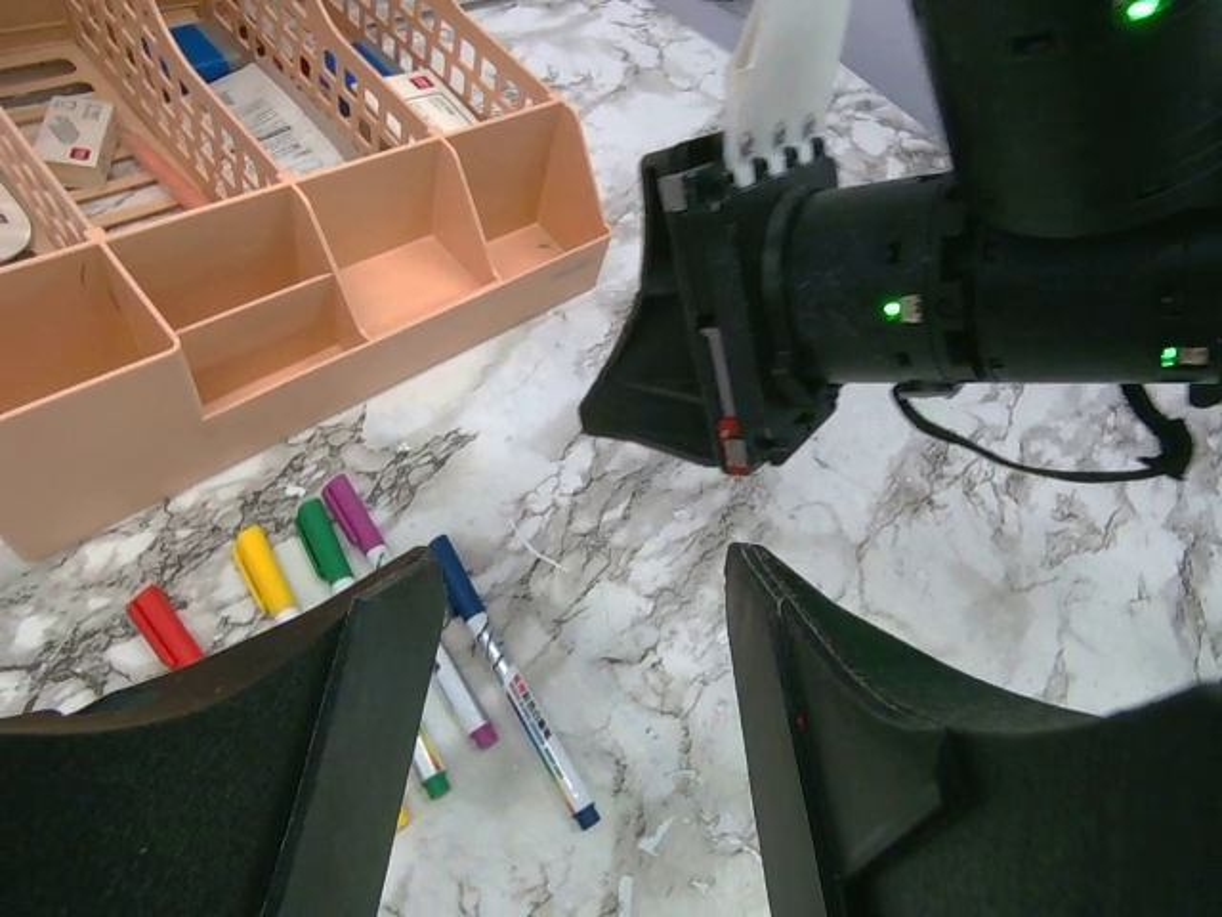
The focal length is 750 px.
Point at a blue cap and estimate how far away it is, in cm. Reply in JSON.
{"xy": [464, 600], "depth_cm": 33.4}
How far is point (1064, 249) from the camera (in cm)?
16.3
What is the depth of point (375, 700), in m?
0.10
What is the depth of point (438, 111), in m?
0.46
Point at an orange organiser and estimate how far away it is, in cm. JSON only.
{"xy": [214, 300], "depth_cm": 34.6}
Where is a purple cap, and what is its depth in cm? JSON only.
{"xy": [340, 497], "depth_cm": 34.1}
